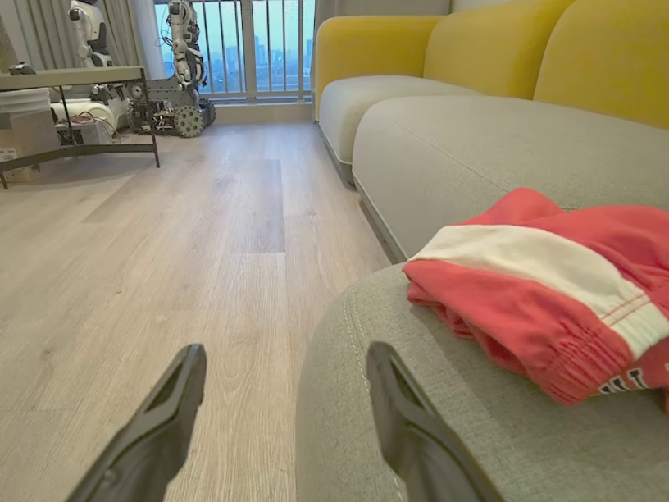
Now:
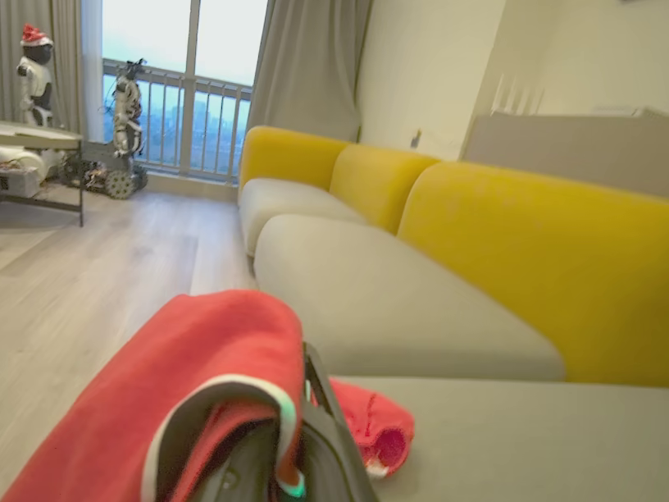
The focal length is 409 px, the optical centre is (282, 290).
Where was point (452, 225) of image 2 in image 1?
[632, 63]
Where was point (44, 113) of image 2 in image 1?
[103, 58]
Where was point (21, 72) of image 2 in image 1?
[74, 16]
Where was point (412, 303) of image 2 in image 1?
[626, 155]
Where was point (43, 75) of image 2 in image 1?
[95, 15]
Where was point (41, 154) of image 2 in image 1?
[108, 103]
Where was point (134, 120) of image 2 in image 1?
[193, 44]
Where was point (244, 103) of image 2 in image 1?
[308, 5]
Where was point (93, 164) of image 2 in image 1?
[160, 104]
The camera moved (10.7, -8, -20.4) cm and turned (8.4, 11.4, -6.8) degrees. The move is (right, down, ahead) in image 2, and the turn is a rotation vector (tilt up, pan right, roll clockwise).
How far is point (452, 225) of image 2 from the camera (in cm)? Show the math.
In image 1: (632, 63)
Lens distortion: too large to triangulate
Estimated depth ≈ 137.1 cm
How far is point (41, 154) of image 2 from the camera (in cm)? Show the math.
In image 1: (108, 103)
Lens distortion: small
Corrected for the turn = (108, 103) rotated by (-8.4, -11.4, 6.8) degrees = (39, 132)
Disparity in y = 132 - 154 = -22 px
Pixels from centre = 132 - 290 = -158 px
Depth = (focal length × move down - pixels from centre × move ahead) / disparity = (409 × (-8) - (-158) × (-20.4)) / (-22) = (-3272 - 3223.2) / (-22) = -6495.2 / (-22) = 295.2 cm
